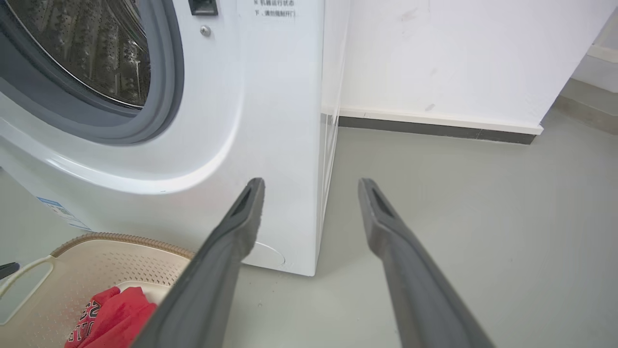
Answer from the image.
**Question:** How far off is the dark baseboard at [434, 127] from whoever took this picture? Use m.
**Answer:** Approx. 0.830 metres

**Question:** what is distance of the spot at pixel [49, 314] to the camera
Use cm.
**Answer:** Approx. 37.1 centimetres

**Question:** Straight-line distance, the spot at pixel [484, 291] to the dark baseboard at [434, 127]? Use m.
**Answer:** Approx. 0.544 metres

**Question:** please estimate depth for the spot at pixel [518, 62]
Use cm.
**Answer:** Approx. 64.0 centimetres

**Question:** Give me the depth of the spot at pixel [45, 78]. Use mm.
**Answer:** Approx. 340 millimetres

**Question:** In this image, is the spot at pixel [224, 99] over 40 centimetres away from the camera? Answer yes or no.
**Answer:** No

